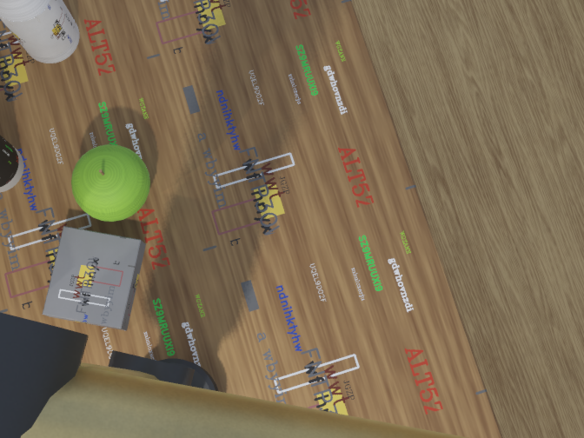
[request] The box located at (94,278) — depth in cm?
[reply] roughly 77.1 cm
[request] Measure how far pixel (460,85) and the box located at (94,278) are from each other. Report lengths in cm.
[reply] roughly 114.7 cm
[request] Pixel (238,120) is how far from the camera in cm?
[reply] roughly 82.6 cm
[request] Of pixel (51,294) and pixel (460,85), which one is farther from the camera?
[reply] pixel (460,85)
